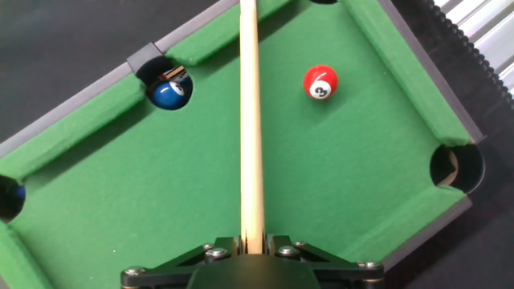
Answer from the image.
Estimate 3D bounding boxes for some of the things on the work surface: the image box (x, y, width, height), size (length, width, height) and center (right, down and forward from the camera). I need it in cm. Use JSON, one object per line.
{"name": "red billiard ball", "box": [304, 65, 34, 35], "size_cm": [2.5, 2.2, 2.3], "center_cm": [4.6, -4.5, 27.1]}

